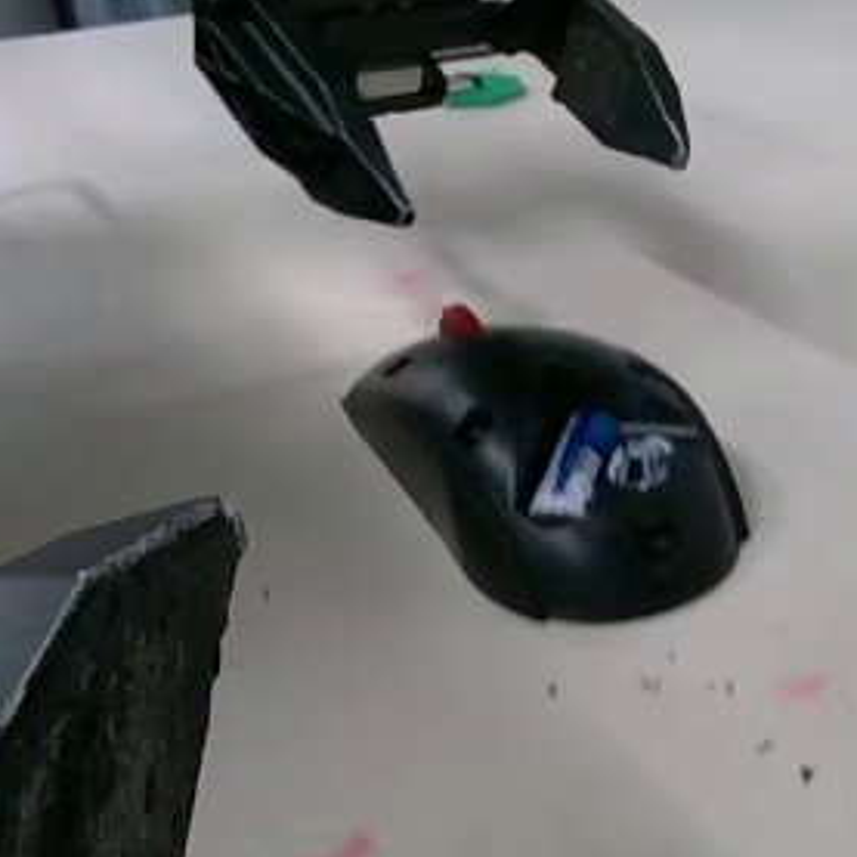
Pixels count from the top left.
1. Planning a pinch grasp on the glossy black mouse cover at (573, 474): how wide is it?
around 5.8 cm
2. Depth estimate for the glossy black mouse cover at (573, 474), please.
around 23.7 cm
